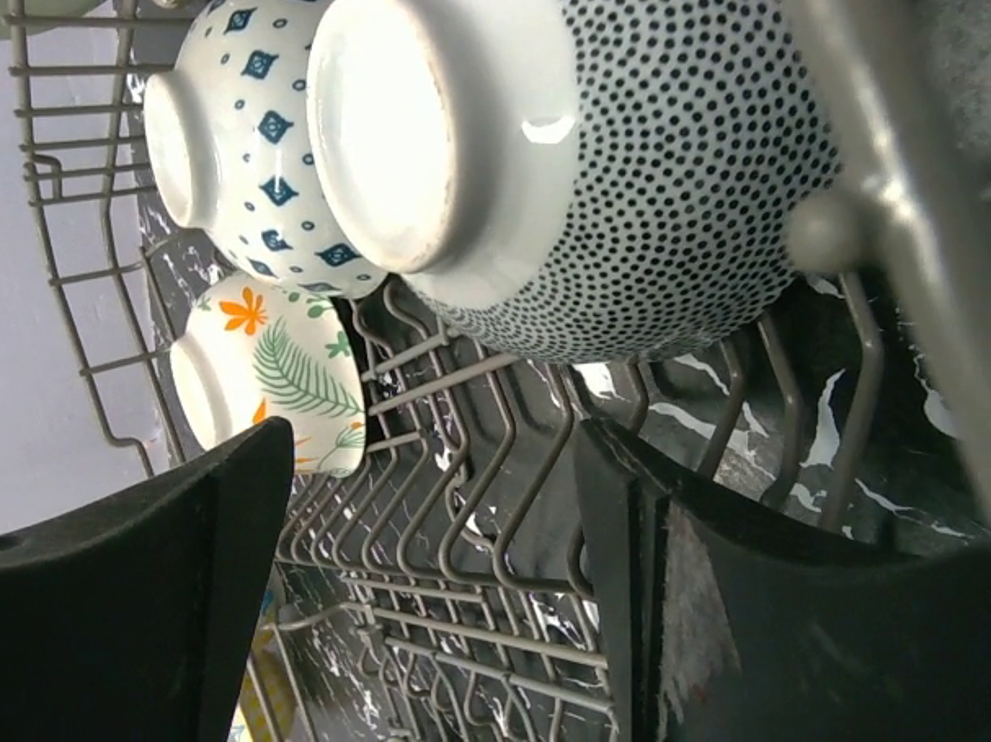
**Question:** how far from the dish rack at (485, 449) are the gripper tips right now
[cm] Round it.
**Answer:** 9 cm

